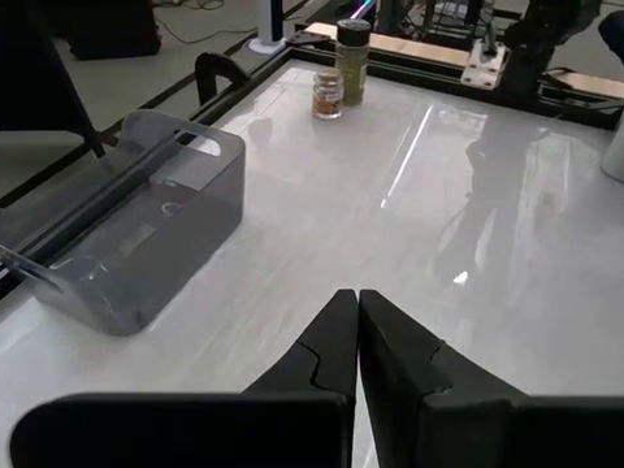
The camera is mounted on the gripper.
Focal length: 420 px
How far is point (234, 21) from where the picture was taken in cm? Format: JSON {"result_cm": 323.9}
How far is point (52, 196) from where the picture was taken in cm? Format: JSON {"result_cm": 38.8}
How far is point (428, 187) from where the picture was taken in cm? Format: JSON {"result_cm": 47.7}
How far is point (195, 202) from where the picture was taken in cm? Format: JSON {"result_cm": 33.6}
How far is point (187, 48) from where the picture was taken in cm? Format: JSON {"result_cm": 286.2}
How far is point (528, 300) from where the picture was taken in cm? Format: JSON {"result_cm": 36.7}
